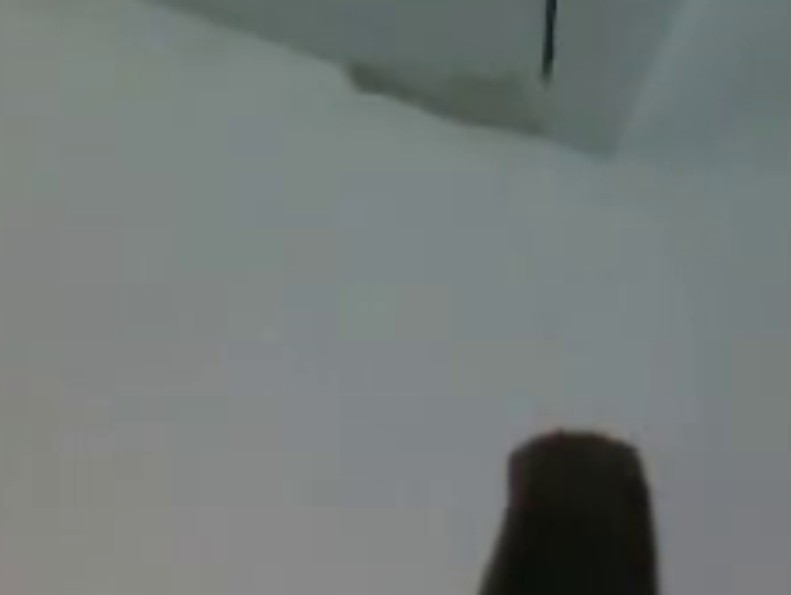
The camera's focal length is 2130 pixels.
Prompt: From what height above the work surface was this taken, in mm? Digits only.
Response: 448

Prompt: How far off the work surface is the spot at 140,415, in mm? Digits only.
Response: 0

